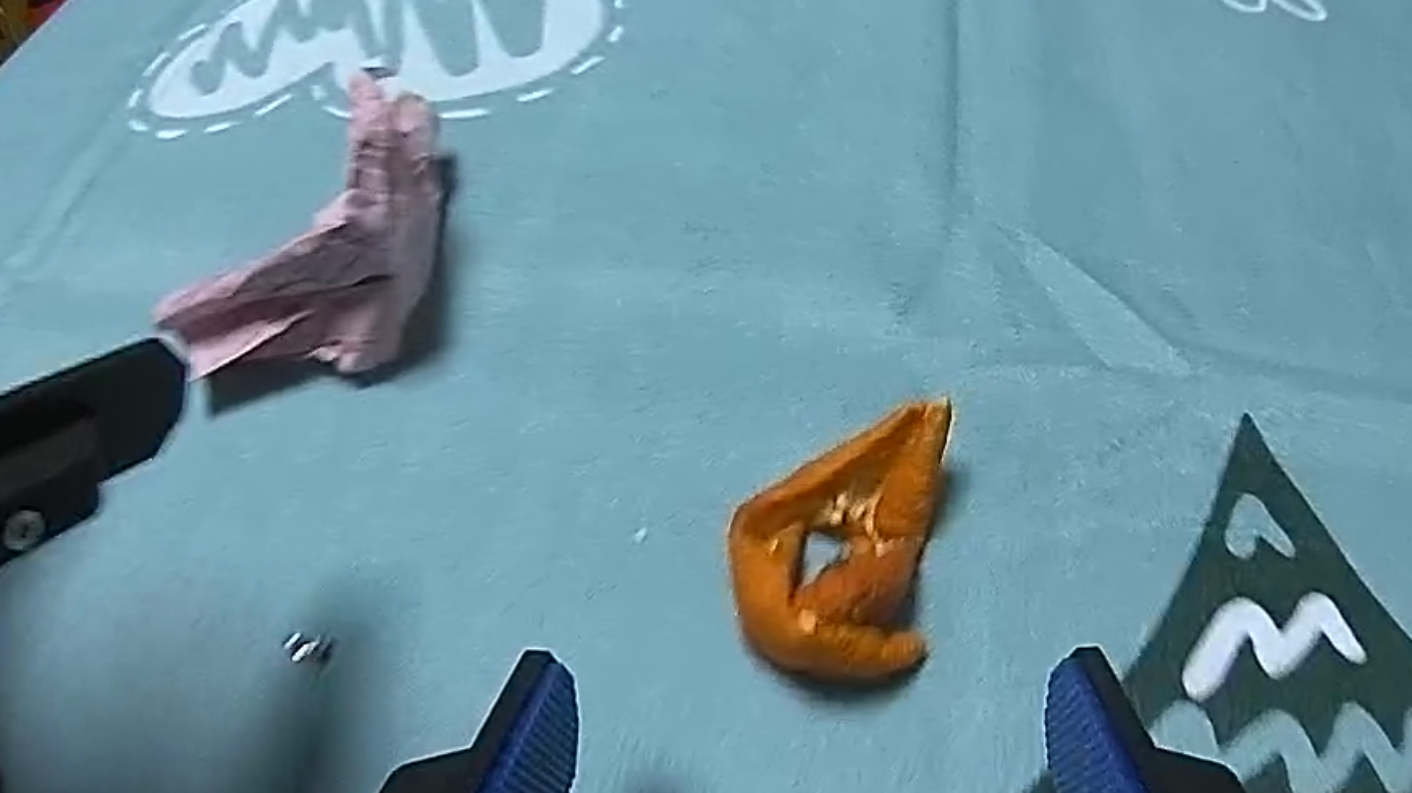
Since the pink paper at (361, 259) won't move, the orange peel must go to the left in the image to meet it.
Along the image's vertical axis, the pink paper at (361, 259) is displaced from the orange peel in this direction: up.
